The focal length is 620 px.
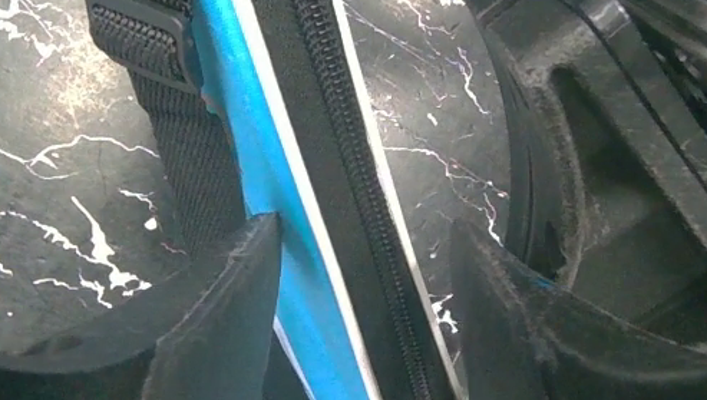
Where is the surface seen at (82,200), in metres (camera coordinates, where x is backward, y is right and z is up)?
(-0.307, -0.132, 0.000)

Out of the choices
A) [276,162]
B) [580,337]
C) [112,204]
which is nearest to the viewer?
[580,337]

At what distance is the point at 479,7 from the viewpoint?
0.116 m

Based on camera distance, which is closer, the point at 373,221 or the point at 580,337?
the point at 580,337

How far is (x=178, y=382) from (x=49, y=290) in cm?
26.6

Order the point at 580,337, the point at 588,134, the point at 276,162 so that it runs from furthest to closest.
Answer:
the point at 276,162
the point at 588,134
the point at 580,337

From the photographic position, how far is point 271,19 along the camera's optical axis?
0.108 m

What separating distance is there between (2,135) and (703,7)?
11.79 inches

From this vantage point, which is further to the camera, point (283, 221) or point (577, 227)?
point (283, 221)

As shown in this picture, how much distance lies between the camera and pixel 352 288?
0.462 ft

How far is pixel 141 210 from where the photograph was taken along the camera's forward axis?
0.316 metres

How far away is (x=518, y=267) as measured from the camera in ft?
0.354

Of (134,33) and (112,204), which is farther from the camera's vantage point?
(112,204)

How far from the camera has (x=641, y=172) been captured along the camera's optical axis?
0.342 ft

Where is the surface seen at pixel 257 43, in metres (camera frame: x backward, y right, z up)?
(-0.109, -0.017, 0.028)

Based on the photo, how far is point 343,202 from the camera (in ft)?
0.427

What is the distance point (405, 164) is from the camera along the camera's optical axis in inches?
14.07

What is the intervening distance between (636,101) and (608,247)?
0.037 m

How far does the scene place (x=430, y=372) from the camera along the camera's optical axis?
16.0cm

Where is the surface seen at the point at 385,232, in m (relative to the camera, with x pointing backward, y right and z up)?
(-0.137, 0.007, -0.007)

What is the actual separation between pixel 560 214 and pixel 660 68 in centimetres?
3.0

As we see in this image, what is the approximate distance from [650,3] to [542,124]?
23 millimetres
